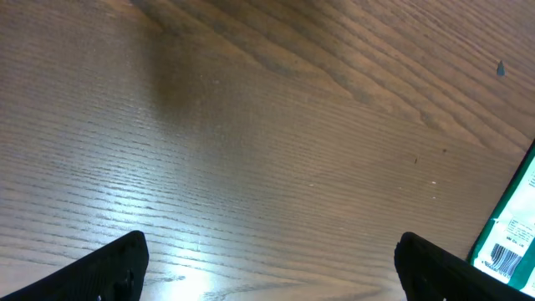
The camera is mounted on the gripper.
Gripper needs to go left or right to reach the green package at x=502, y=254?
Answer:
Right.
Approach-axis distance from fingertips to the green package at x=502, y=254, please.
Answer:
Approx. 16.4 centimeters.
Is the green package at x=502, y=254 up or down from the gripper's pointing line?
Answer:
Down.
